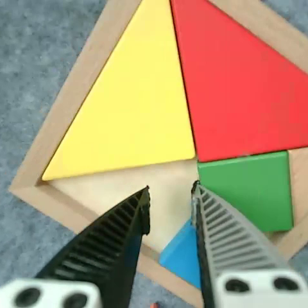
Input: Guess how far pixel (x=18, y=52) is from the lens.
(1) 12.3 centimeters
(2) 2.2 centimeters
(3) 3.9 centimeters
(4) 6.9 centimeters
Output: (1) 12.3 centimeters
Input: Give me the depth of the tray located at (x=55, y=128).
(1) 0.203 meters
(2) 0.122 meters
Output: (2) 0.122 meters
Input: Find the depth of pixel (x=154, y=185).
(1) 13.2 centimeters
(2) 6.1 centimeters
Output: (1) 13.2 centimeters
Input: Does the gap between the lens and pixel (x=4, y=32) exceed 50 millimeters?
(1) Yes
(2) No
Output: (1) Yes
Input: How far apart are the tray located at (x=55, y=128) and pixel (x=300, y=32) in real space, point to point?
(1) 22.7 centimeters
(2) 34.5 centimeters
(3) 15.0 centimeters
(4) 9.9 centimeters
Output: (4) 9.9 centimeters
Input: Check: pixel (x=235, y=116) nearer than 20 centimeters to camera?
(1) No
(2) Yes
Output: (2) Yes
